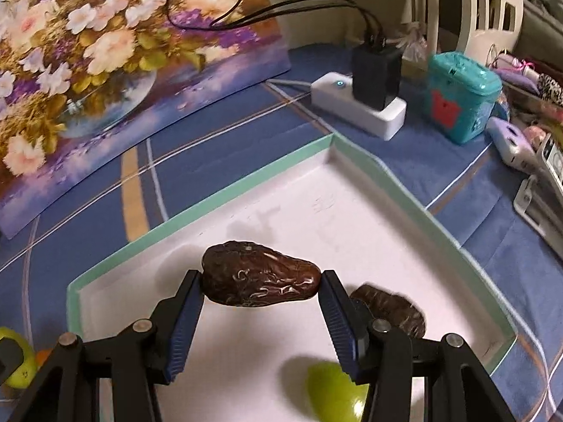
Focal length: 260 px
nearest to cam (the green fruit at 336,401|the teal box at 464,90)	The green fruit.
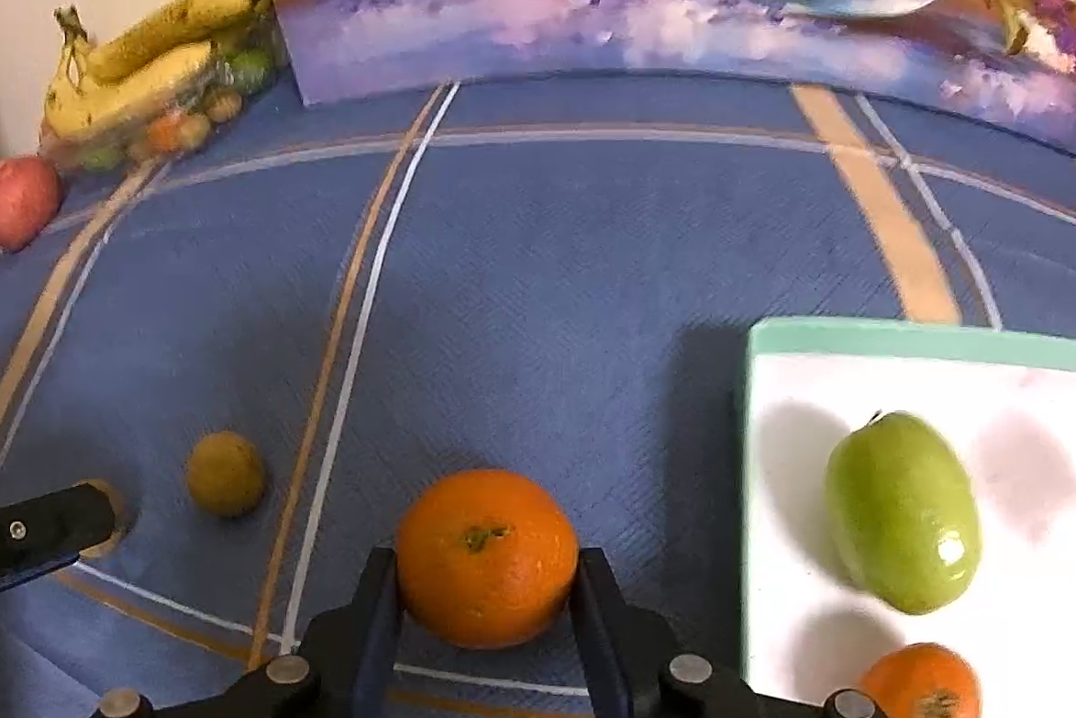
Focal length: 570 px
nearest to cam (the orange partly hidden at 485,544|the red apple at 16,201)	The orange partly hidden.
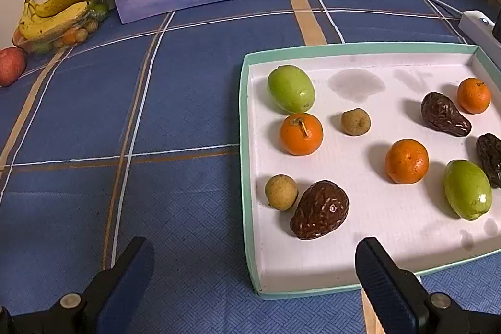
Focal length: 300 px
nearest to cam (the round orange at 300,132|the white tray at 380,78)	The round orange.
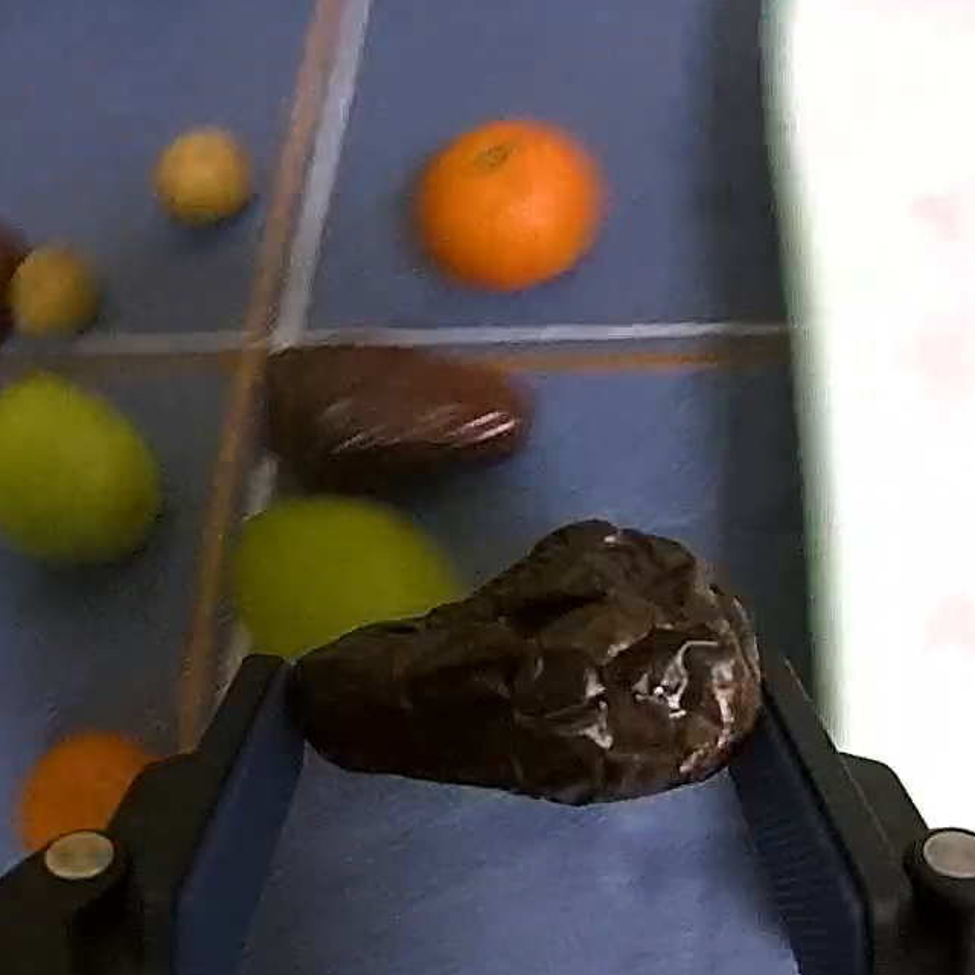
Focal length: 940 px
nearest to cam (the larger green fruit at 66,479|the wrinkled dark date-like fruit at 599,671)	The wrinkled dark date-like fruit.
